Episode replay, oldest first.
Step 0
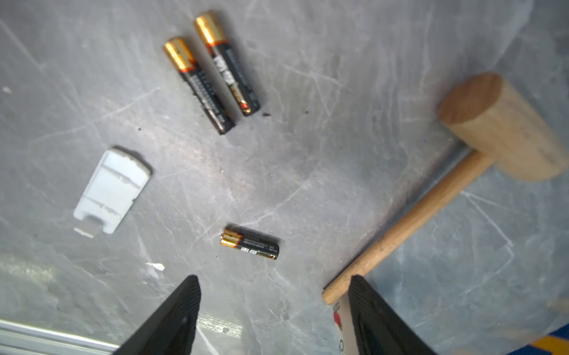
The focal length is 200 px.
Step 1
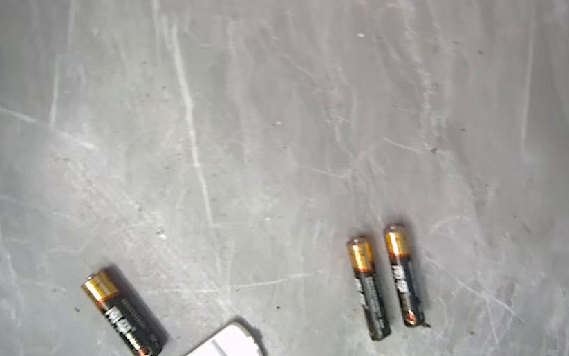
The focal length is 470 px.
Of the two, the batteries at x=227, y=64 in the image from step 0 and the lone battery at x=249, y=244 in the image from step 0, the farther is the lone battery.
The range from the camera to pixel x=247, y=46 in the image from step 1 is 21 centimetres.
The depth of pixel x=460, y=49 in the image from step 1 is 20 centimetres.
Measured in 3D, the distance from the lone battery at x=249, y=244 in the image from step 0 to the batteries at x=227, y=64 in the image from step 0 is 11 centimetres.
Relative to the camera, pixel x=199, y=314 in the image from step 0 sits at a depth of 19 centimetres.
